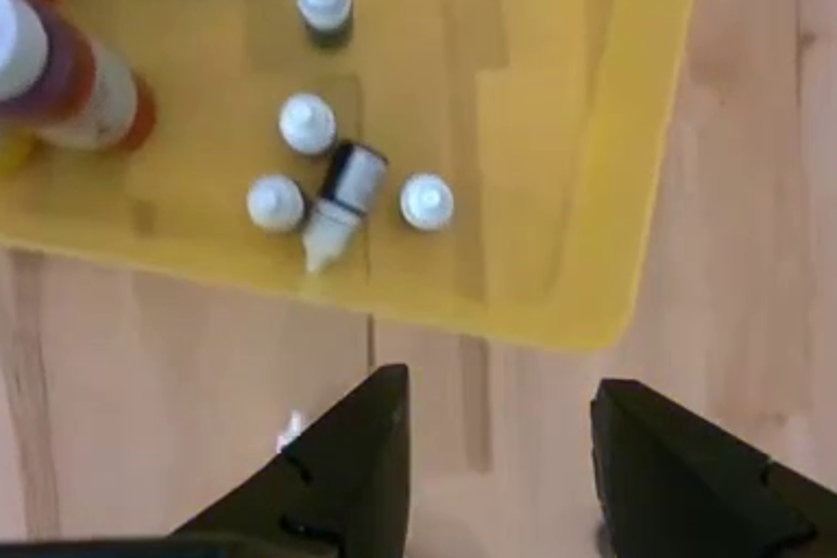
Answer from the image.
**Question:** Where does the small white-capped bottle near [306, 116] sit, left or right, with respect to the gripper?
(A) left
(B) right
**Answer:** A

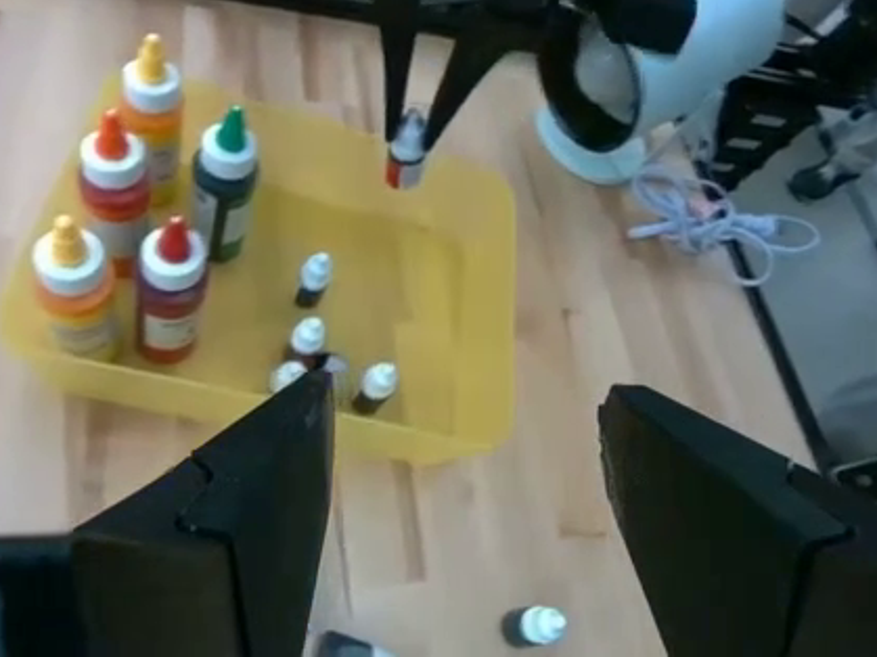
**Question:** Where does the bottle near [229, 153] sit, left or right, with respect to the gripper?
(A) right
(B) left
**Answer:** B

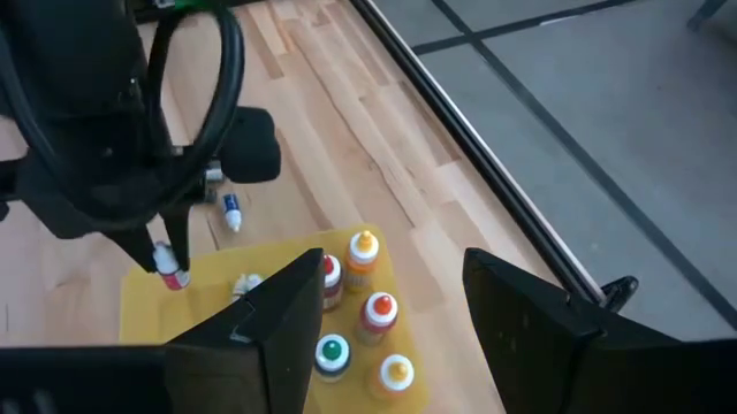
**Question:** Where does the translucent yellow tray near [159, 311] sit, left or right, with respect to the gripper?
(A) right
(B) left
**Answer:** B

